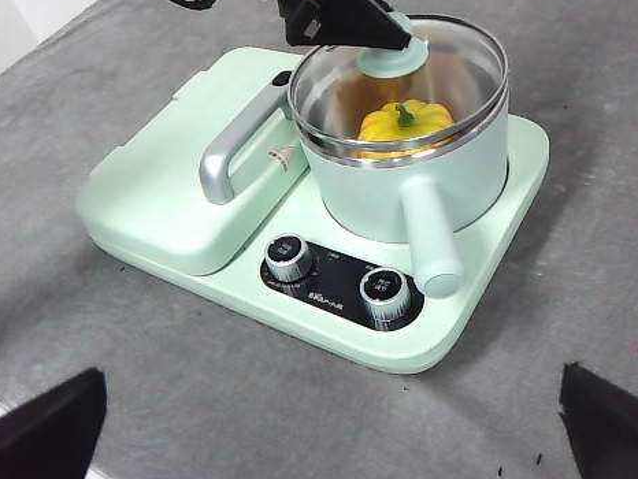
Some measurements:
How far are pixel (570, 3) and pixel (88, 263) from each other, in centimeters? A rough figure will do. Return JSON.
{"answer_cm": 61}

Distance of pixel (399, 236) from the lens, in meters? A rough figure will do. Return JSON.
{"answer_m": 0.46}

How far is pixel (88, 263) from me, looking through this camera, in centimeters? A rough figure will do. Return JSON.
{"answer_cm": 62}

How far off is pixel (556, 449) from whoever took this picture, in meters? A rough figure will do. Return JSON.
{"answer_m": 0.40}

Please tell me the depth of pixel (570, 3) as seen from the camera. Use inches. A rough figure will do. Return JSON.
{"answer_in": 28}

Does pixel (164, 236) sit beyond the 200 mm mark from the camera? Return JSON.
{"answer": true}

